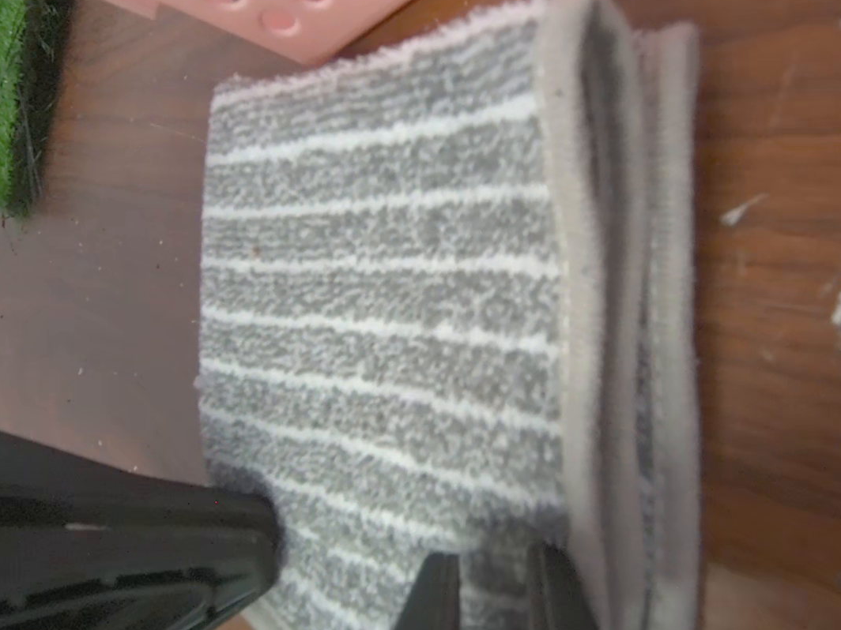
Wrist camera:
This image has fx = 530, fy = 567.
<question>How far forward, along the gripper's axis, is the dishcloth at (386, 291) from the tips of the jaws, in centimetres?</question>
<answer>about 4.0 centimetres</answer>
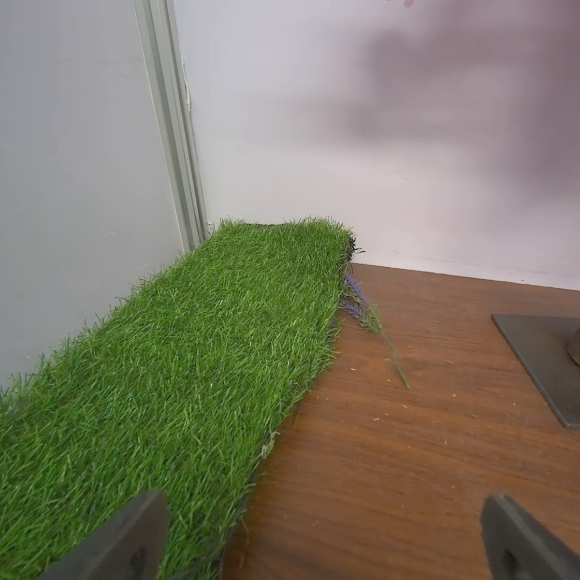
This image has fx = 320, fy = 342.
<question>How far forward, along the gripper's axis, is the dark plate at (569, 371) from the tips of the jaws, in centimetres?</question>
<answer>about 17.9 centimetres</answer>
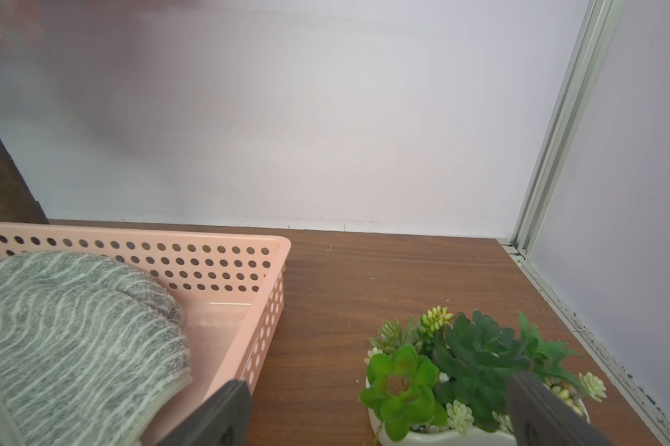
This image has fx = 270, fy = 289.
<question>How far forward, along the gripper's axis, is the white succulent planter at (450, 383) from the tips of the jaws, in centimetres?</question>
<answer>about 5.9 centimetres</answer>
